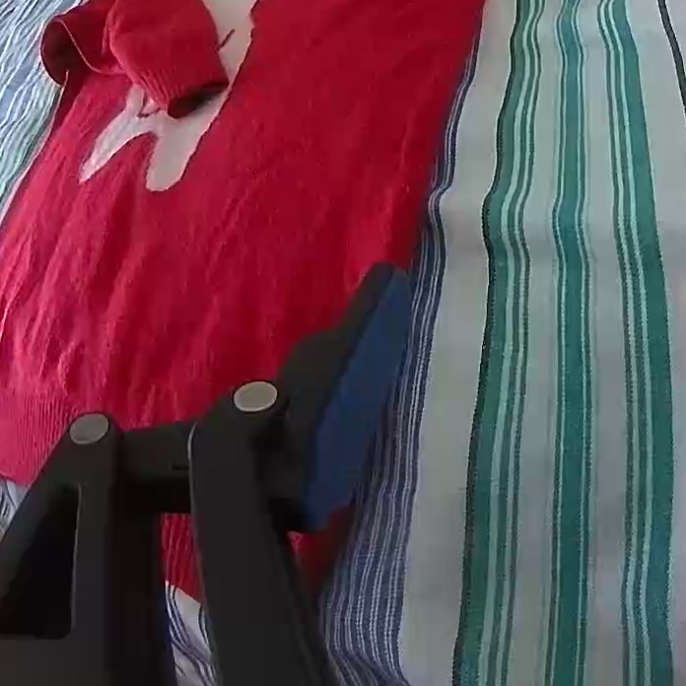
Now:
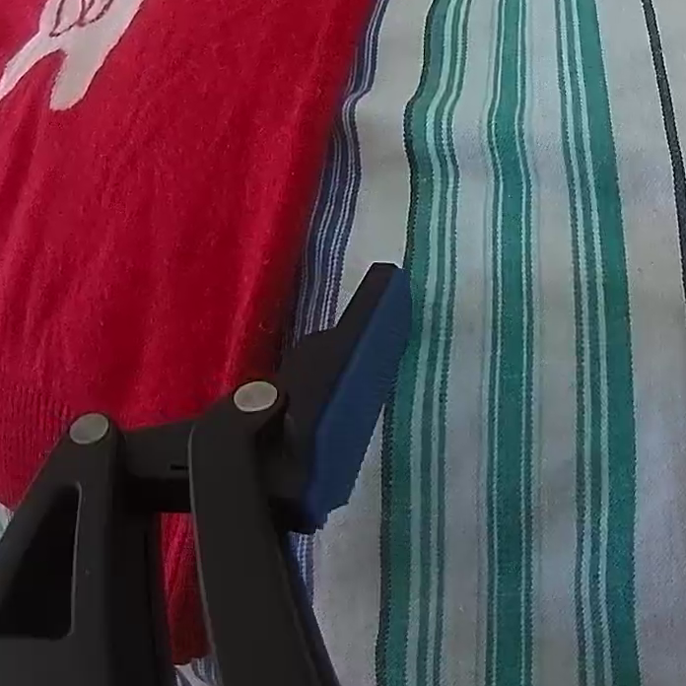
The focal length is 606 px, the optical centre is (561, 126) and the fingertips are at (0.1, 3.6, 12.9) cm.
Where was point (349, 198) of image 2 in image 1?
[436, 280]
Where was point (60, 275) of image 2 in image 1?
[166, 341]
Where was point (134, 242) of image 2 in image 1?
[239, 316]
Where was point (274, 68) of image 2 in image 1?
[365, 169]
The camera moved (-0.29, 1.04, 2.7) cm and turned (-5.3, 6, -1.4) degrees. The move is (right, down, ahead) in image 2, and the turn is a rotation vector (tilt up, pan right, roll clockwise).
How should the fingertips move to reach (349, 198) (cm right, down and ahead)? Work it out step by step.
In image 1: (436, 280)
Lens distortion: too large to triangulate
Estimated depth: about 14.5 cm
Right of the camera: about -5.3 cm
Down from the camera: about 1.8 cm
Offset = (right, down, depth) - fingertips = (-5.3, 1.8, 14.5) - (0.1, 3.6, 12.9) = (-5.4, -1.8, 1.6) cm
Would closing now pinch that exact spot? no
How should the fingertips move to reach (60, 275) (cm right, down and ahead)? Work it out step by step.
In image 1: (166, 341)
Lens distortion: too large to triangulate
Estimated depth: about 13.9 cm
Right of the camera: about -15.9 cm
Down from the camera: about 4.7 cm
Offset = (right, down, depth) - fingertips = (-15.9, 4.7, 13.9) - (0.1, 3.6, 12.9) = (-16.0, 1.1, 1.0) cm
Would closing now pinch that exact spot? no
